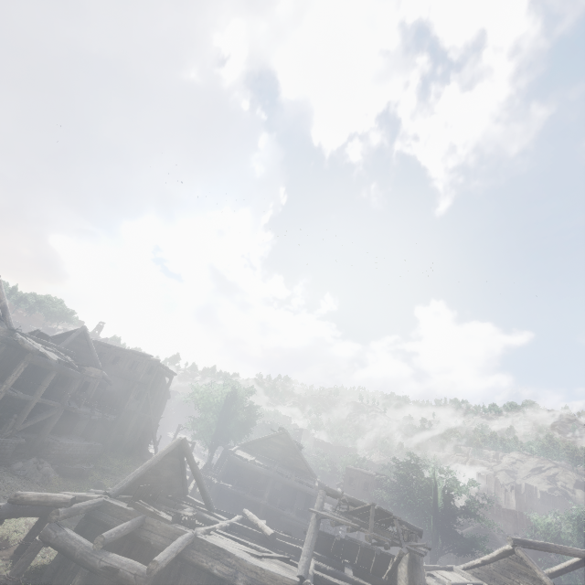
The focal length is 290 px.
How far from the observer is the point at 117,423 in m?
29.2

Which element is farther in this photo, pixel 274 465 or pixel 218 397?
pixel 218 397

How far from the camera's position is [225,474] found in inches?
1131

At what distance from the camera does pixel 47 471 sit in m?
18.9

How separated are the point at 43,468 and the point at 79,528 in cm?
991

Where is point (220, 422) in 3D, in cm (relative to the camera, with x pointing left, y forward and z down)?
(1007, 4106, 1829)

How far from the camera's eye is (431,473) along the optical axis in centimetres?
3078

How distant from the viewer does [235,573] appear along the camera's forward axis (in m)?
11.0

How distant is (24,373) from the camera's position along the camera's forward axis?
20.4 metres

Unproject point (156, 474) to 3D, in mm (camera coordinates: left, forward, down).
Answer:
(7795, 16797, 10472)

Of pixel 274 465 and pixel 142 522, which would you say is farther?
pixel 274 465

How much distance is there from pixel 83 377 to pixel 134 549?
1847 centimetres

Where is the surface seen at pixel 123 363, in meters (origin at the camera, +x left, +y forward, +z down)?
(18.68, 32.41, 7.85)

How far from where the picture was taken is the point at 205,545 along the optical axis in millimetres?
11594

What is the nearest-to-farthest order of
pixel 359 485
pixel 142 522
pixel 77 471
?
pixel 142 522 → pixel 77 471 → pixel 359 485

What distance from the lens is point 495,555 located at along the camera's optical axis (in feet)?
55.3

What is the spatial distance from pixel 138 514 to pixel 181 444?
5.87 meters

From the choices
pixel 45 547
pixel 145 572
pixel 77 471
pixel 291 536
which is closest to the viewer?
pixel 145 572

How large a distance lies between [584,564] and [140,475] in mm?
25415

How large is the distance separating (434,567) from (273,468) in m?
13.9

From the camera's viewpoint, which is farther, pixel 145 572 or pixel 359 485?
pixel 359 485

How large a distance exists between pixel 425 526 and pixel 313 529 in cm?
2239

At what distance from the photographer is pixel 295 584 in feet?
35.2
